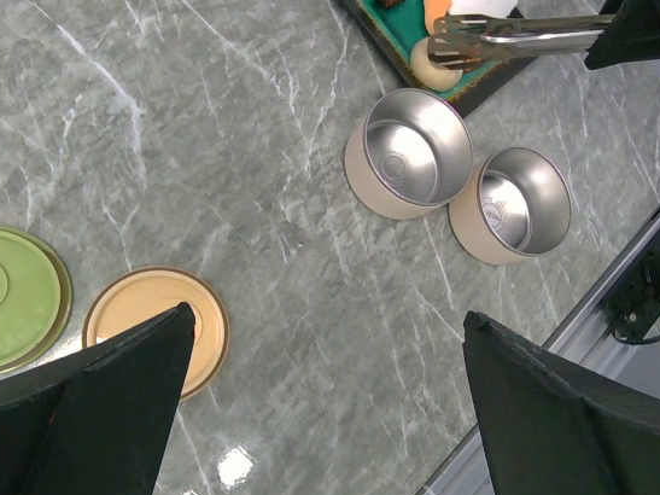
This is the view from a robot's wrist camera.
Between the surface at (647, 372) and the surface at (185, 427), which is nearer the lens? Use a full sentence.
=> Between the surface at (185, 427) and the surface at (647, 372), the lens is nearest to the surface at (185, 427).
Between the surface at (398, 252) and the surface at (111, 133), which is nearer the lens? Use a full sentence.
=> Between the surface at (111, 133) and the surface at (398, 252), the lens is nearest to the surface at (111, 133).
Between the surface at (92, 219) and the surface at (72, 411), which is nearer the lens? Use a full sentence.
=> Between the surface at (72, 411) and the surface at (92, 219), the lens is nearest to the surface at (72, 411).
